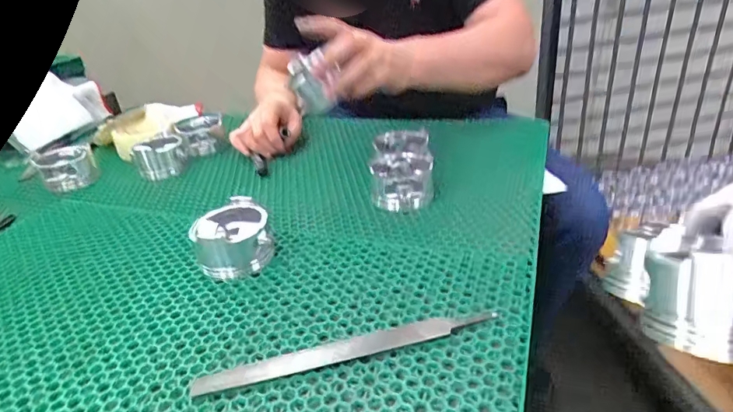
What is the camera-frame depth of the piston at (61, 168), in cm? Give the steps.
Edges: (40, 178), (95, 159)
Actual span across the line of sight ~ 9.1 cm
Span in the image = sqrt((95 - 40)**2 + (178 - 159)**2) = 58 px
Focal length ~ 470 px
Distance from the camera = focal length * actual span / span in the image = 470 * 9.1 / 58 = 73.7 cm
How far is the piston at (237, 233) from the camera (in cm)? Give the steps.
Edges: (188, 238), (274, 238)
Actual span across the line of sight ~ 9.0 cm
Span in the image = 274 - 188 = 86 px
Distance from the camera = focal length * actual span / span in the image = 470 * 9.0 / 86 = 49.2 cm
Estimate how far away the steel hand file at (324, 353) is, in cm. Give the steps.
Edges: (190, 389), (496, 312)
Actual span across the line of sight ~ 24.8 cm
Span in the image = sqrt((496 - 190)**2 + (389 - 312)**2) = 316 px
Distance from the camera = focal length * actual span / span in the image = 470 * 24.8 / 316 = 36.9 cm
